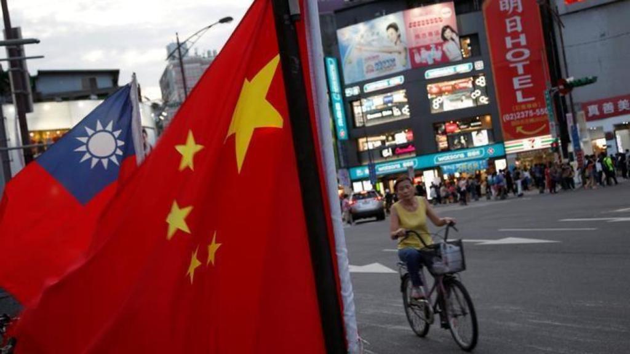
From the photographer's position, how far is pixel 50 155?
715 cm

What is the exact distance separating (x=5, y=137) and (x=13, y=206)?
38.7 ft

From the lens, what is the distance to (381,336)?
8078 mm

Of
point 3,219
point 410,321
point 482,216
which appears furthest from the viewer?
point 482,216

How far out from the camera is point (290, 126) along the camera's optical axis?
3438mm

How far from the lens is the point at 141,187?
145 inches

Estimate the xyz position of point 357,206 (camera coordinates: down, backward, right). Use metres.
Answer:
(1.43, -37.72, 2.09)

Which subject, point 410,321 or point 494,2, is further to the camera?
point 494,2

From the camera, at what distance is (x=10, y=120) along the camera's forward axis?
37.6m

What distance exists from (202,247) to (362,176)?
6344 cm

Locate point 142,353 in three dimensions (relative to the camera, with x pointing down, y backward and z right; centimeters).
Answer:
(80, -351, -78)

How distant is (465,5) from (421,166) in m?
14.6

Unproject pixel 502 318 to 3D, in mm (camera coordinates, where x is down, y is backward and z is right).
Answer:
(1494, -8133, 1980)

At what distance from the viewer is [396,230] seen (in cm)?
752

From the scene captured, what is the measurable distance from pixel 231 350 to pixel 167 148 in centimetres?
98

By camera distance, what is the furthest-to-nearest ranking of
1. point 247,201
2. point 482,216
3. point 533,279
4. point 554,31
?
point 554,31
point 482,216
point 533,279
point 247,201

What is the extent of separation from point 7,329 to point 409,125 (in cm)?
5735

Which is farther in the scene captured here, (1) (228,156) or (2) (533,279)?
(2) (533,279)

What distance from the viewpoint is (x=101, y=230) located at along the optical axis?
156 inches

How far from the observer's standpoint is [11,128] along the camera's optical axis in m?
37.1

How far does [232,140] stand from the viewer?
137 inches

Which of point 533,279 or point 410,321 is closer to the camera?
point 410,321

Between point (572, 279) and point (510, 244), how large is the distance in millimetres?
5292
